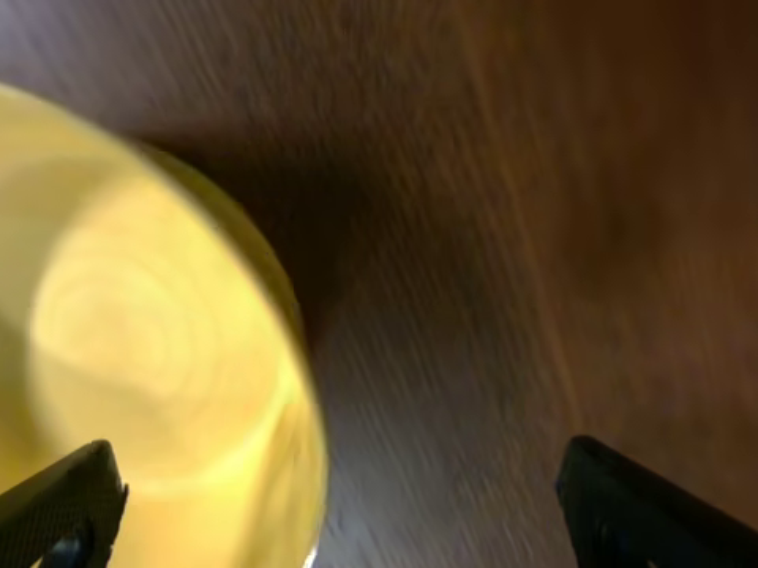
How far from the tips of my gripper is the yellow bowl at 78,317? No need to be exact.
roughly 8 centimeters

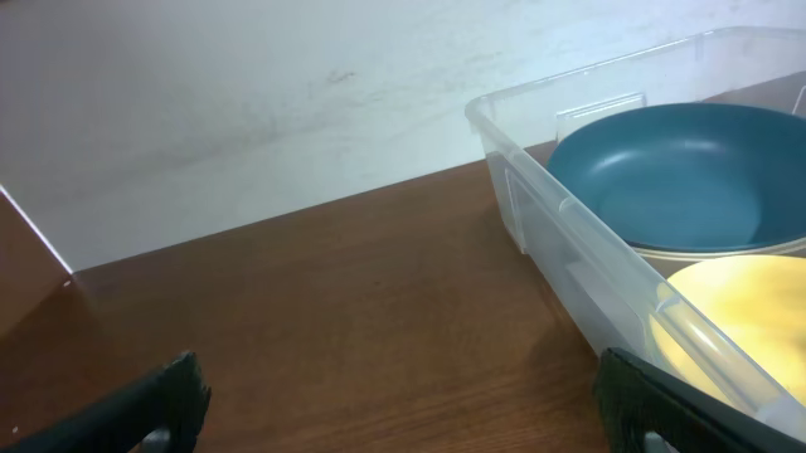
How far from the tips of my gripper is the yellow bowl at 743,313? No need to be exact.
roughly 25 centimeters

